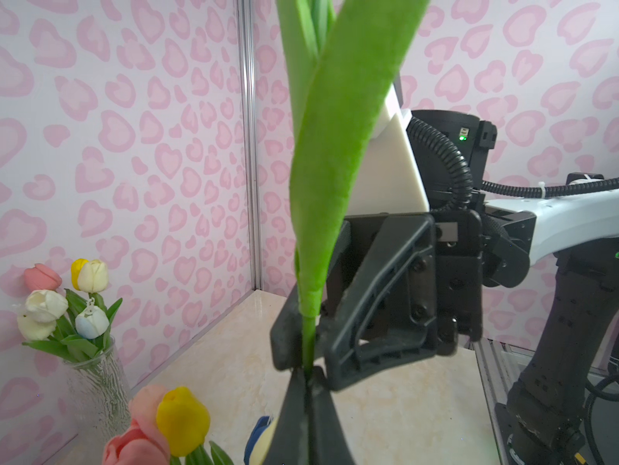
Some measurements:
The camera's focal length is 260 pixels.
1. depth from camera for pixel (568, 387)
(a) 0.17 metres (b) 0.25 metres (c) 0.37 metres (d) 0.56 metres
(c)
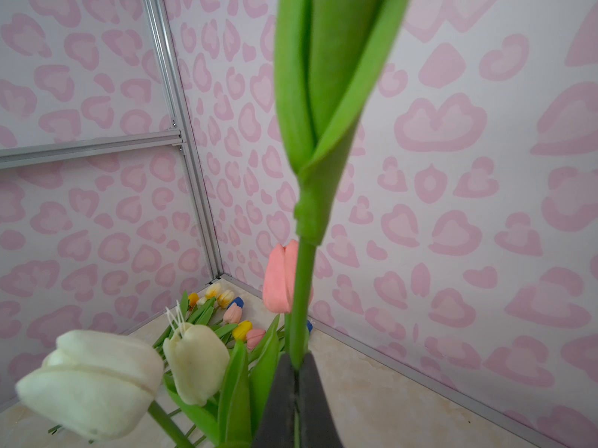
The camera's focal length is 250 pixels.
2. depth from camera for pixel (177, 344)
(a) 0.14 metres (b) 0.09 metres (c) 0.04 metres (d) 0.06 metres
(a)
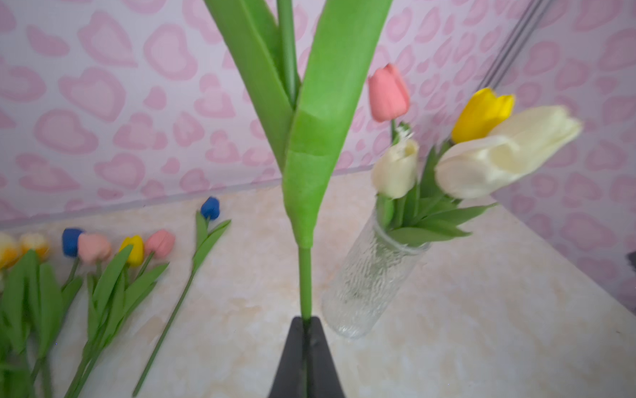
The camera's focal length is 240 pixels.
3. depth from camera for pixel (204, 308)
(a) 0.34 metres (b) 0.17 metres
(a)
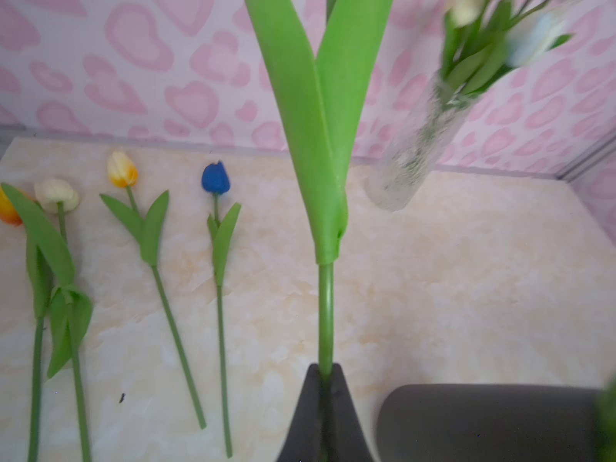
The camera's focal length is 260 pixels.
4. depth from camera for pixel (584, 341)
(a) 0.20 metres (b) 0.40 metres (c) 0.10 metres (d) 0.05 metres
(b)
